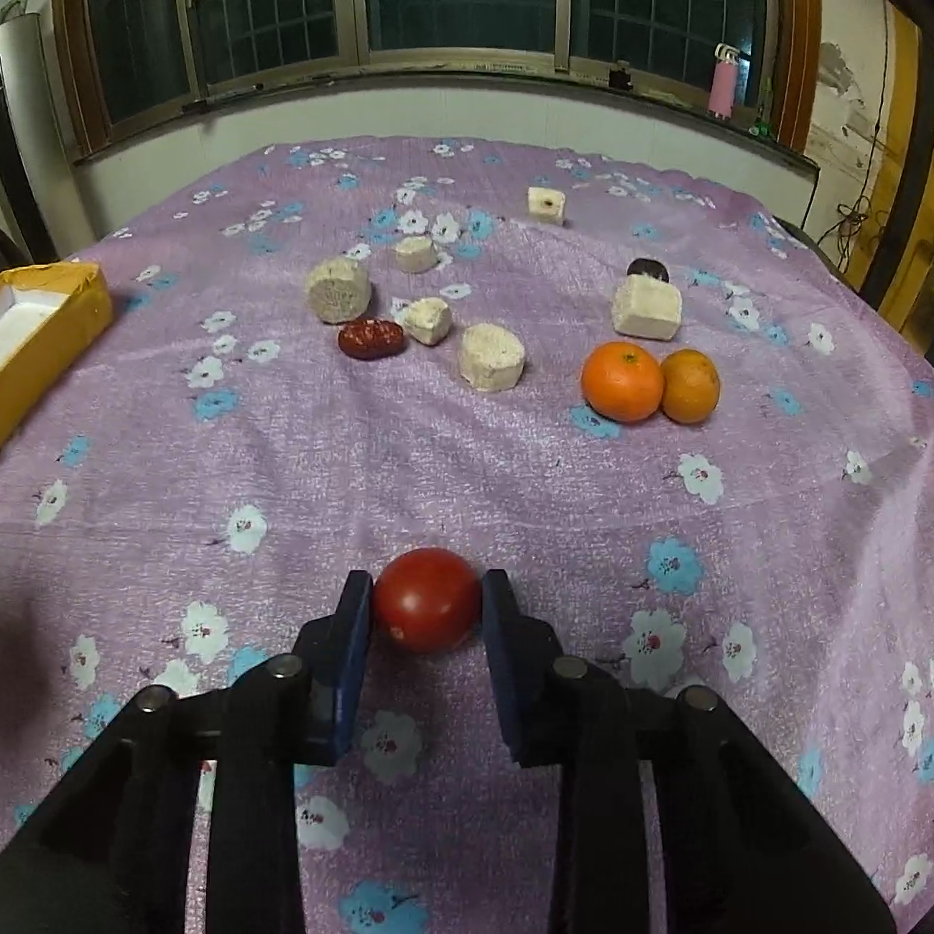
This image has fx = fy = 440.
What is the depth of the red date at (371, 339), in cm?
20.4
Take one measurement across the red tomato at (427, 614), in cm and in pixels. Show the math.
True size ≈ 2.9 cm
Opposite edges: (427, 547), (427, 654)
Size in the image = 654 - 547 = 107 px
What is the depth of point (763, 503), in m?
0.146
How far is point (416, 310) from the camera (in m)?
0.197
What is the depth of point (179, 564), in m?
0.141
